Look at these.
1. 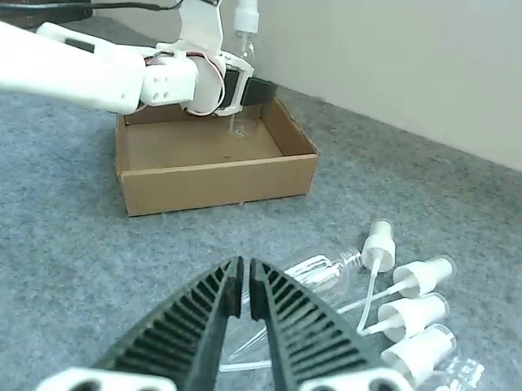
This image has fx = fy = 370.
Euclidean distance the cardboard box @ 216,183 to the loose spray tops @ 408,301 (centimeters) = 15.6
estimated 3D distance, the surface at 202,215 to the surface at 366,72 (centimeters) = 27.4
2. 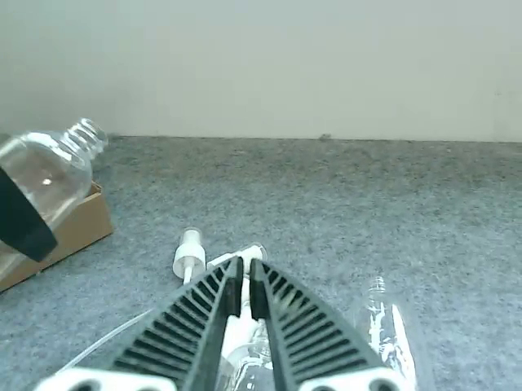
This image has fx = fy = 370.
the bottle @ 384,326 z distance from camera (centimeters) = 23.2
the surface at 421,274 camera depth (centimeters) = 26.6
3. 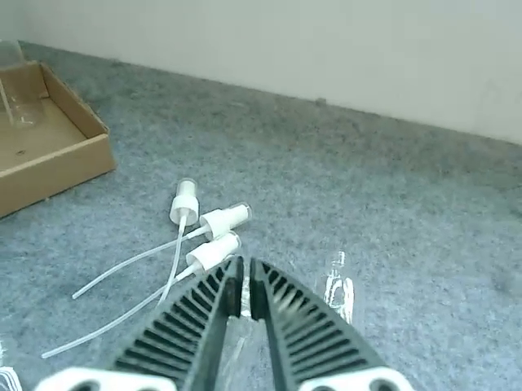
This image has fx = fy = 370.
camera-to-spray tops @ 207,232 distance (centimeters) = 29.9
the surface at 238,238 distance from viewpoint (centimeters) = 29.5
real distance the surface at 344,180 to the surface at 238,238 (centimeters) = 13.8
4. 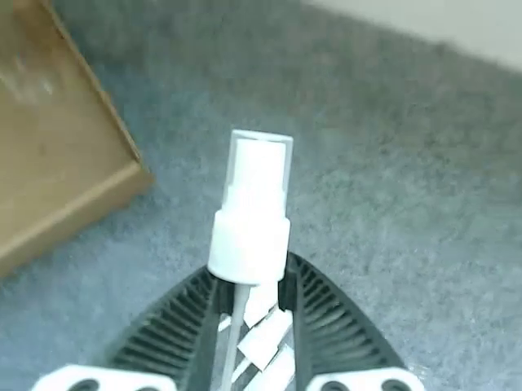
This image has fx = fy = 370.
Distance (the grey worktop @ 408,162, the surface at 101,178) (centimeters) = 23.1
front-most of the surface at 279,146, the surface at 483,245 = surface at 279,146
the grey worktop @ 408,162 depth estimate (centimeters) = 28.3
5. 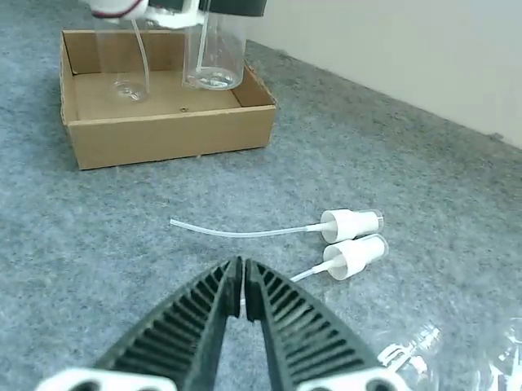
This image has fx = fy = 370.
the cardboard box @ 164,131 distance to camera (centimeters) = 26.7
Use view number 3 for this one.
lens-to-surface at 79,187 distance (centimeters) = 32.4
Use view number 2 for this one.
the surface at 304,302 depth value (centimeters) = 10.3
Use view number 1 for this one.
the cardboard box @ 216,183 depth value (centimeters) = 28.2
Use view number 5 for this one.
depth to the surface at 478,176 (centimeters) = 34.4
